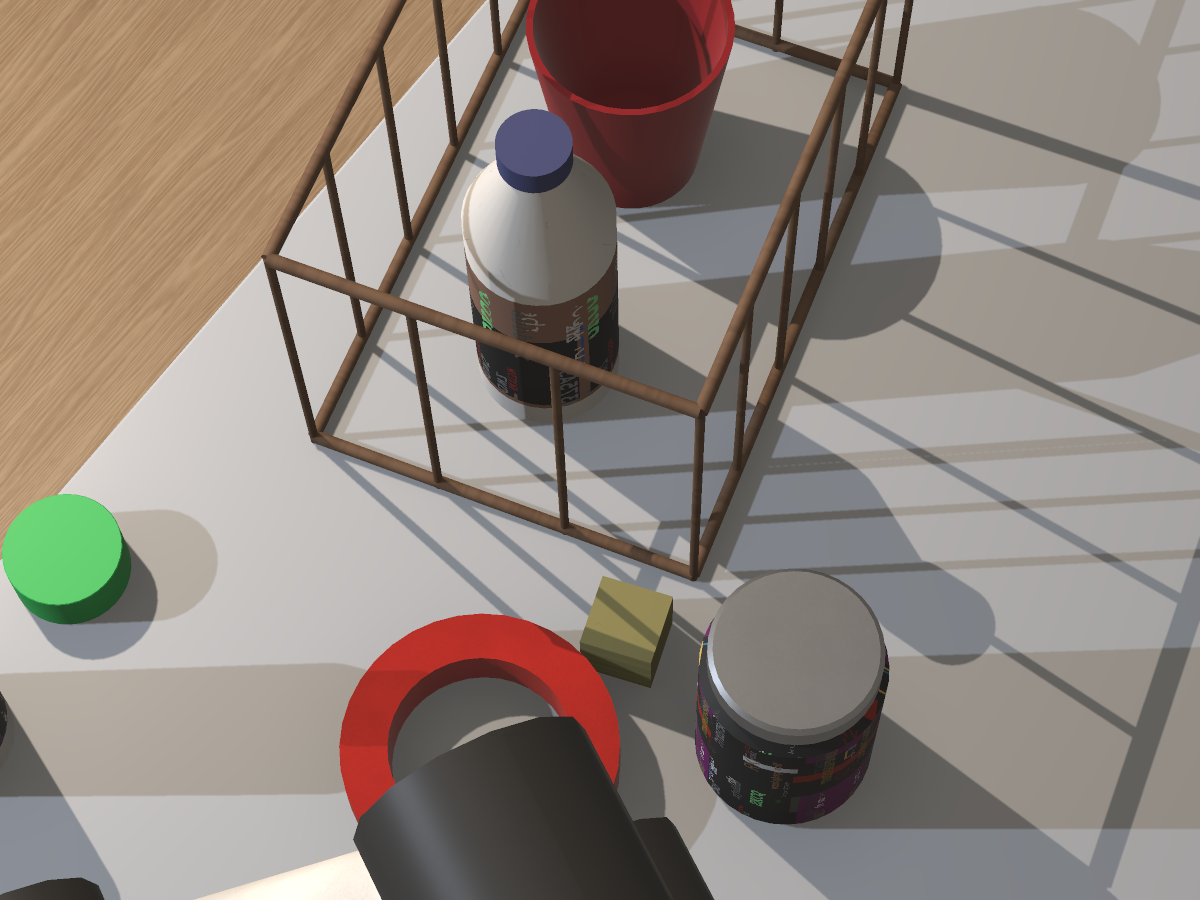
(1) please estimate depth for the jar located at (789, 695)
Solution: 1.049 meters
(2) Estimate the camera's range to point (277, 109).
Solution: 2.143 meters
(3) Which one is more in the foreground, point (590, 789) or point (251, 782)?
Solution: point (590, 789)
